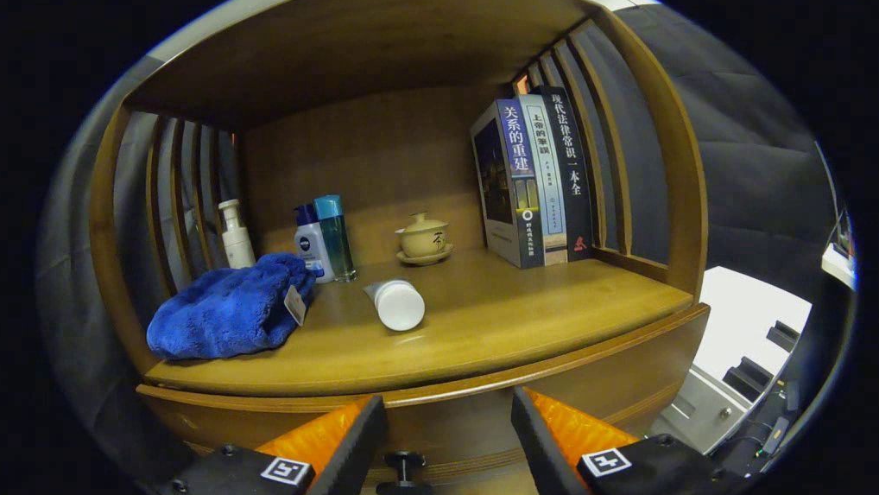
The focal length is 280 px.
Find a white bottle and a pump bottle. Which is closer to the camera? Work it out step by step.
White bottle: pixel (396, 302), depth ≈ 20.6 cm
Pump bottle: pixel (237, 236), depth ≈ 36.7 cm
Depths: 20.6 < 36.7
Answer: white bottle
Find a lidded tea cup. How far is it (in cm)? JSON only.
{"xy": [424, 238], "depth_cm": 38.5}
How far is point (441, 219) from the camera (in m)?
0.460
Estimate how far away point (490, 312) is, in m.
0.225
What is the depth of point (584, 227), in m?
0.305
